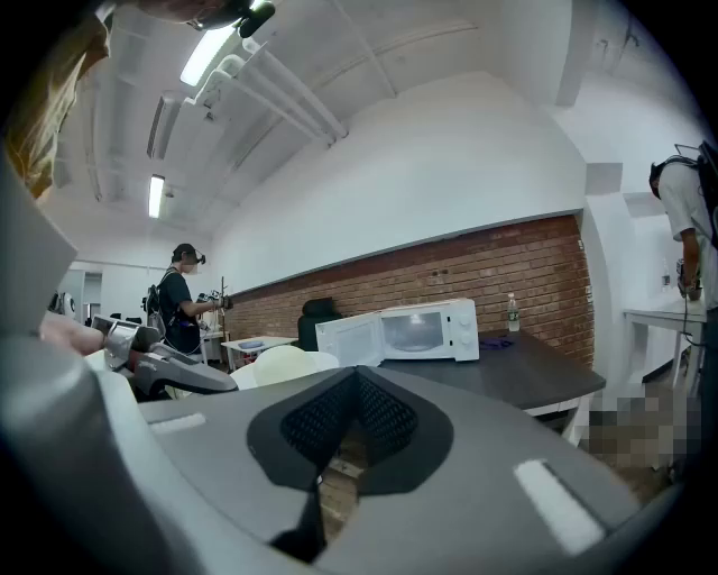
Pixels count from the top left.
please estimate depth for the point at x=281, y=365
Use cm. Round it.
18 cm.
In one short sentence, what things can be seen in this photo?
A white microwave, a clear bottle, dark and white tables, a black chair, a brick wall, ceiling lights, people wearing headgear, and gripper parts are in view.
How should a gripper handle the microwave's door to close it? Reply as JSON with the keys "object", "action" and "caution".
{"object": "microwave door", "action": "push the free edge gently round on its hinge until it shuts", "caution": "check that nothing is in the way and don't shove the whole microwave"}
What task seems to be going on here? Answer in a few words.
Possibly using a microwave with a gripper.
